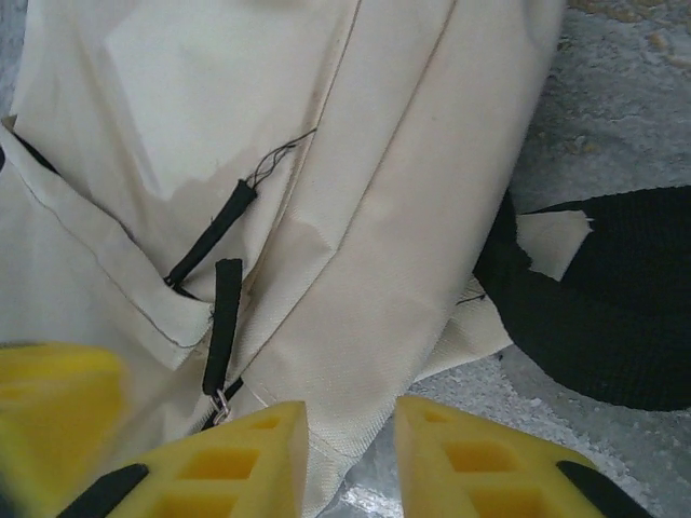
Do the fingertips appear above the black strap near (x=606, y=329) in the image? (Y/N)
N

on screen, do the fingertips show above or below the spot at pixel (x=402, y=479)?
above

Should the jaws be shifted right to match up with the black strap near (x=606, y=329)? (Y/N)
Y

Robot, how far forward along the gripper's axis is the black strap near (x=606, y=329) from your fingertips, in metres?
0.012

